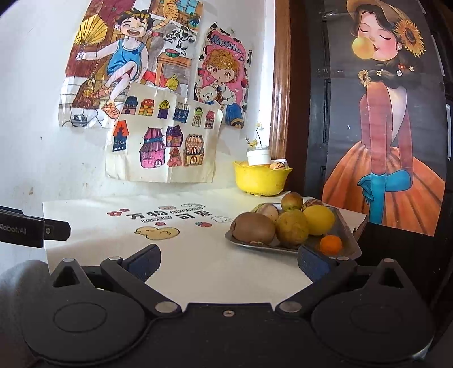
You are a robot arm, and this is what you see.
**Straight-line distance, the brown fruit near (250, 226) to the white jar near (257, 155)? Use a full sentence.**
As the crow flies, the brown fruit near (250, 226) to the white jar near (257, 155) is 438 millimeters.

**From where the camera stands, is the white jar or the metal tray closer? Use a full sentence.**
From the camera's viewpoint, the closer of the white jar and the metal tray is the metal tray.

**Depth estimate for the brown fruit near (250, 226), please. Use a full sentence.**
The distance between the lens and the brown fruit near (250, 226) is 284 millimeters.

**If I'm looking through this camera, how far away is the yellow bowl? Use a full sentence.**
The yellow bowl has a depth from the camera of 654 millimeters.

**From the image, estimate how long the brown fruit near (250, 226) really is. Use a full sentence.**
The object referred to as the brown fruit near (250, 226) is roughly 62 millimeters long.

